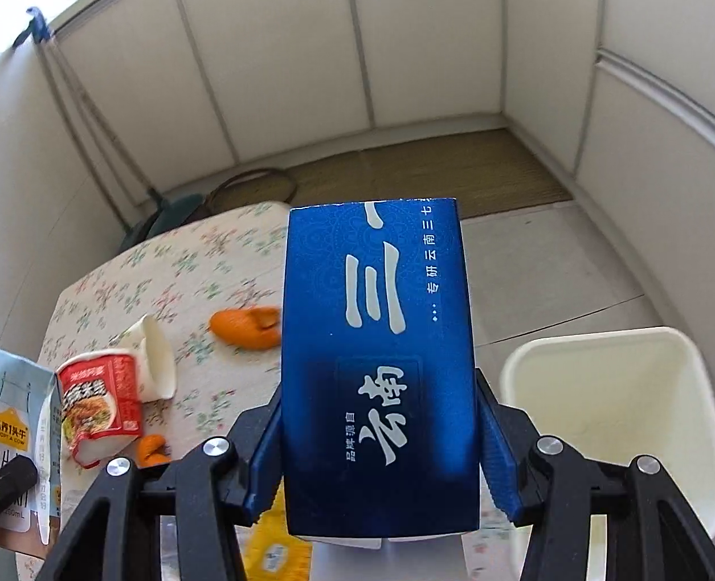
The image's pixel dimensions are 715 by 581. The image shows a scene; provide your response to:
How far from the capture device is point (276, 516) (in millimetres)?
217

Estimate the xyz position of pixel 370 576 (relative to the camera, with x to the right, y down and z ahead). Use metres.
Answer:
(0.002, 0.091, 0.084)

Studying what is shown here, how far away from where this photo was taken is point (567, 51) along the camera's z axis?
1.663 feet

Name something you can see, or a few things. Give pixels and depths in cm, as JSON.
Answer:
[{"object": "white plastic bin", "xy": [619, 428], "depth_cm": 32.3}, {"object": "blue box", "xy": [379, 371], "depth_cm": 9.3}]

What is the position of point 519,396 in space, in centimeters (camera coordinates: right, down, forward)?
(14.9, 9.9, 29.1)

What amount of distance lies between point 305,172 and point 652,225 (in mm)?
893

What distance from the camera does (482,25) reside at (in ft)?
2.275

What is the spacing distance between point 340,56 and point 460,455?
0.924m

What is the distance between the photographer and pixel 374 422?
89mm

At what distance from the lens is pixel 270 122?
867 millimetres

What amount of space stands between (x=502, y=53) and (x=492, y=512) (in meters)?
1.041

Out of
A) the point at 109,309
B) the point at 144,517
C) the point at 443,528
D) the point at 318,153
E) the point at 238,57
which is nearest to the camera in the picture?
the point at 144,517

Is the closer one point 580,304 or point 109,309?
point 109,309

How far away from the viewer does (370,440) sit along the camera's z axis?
0.289 ft

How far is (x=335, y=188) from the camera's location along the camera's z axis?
0.916 m

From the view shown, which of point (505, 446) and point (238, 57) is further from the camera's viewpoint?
point (238, 57)

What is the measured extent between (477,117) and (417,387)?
3.513 ft

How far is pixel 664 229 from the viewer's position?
1.380 feet
